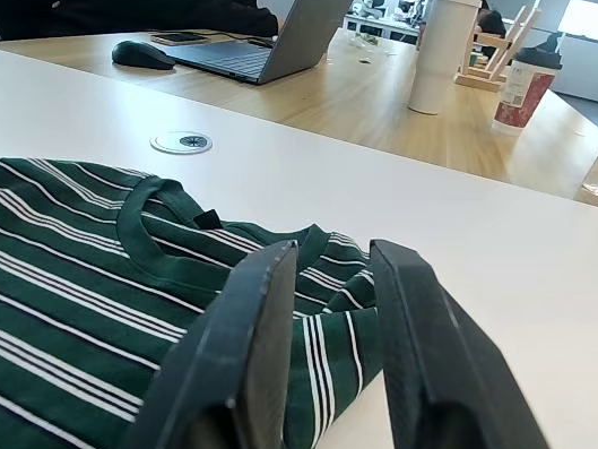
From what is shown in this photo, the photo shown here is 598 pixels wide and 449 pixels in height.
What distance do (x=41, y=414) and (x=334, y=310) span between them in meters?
0.134

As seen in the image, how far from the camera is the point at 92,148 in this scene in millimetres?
347

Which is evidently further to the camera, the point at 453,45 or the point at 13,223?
the point at 453,45

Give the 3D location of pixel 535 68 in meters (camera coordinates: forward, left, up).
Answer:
(0.581, -0.408, 0.269)

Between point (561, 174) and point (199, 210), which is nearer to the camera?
point (199, 210)

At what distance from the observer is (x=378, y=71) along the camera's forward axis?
101.2 centimetres

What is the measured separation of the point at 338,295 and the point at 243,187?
0.165m

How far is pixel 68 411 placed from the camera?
0.137m

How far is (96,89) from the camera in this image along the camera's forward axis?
48.5 centimetres

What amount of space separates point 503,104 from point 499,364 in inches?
28.38

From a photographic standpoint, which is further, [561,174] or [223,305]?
[561,174]

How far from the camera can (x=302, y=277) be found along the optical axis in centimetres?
21.4

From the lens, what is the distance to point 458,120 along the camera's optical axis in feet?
2.243

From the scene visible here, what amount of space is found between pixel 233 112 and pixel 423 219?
305mm

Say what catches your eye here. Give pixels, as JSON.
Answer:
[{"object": "laptop", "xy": [299, 24]}]

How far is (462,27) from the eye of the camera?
0.591 metres

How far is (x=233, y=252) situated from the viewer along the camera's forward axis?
0.721 ft

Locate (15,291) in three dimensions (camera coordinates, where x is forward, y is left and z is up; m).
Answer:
(0.182, 0.143, -0.034)
